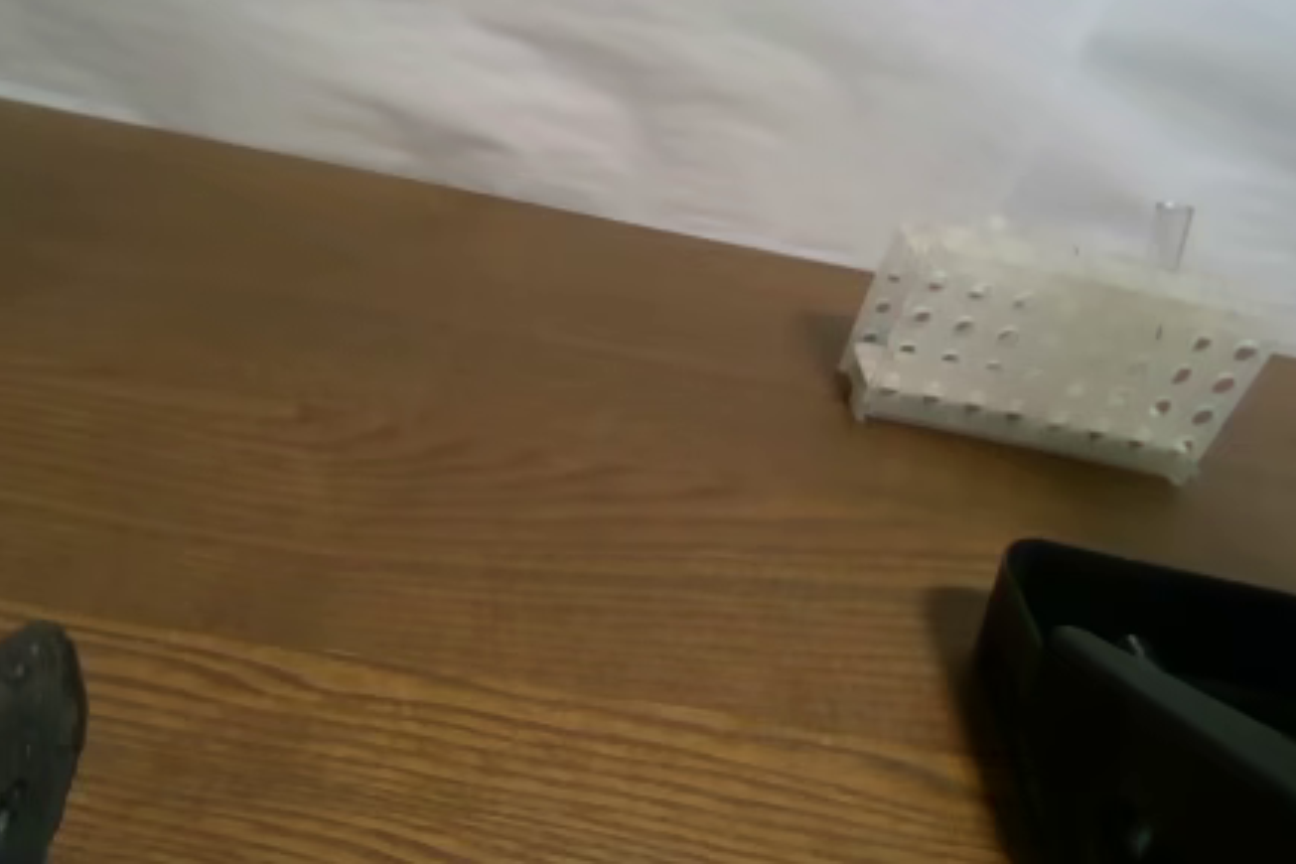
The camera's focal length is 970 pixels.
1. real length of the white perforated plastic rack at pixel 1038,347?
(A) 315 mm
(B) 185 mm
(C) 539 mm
B
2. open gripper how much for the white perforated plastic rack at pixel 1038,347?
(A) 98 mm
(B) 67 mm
A
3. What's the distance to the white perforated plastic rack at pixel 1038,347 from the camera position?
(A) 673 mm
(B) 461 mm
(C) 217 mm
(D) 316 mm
B
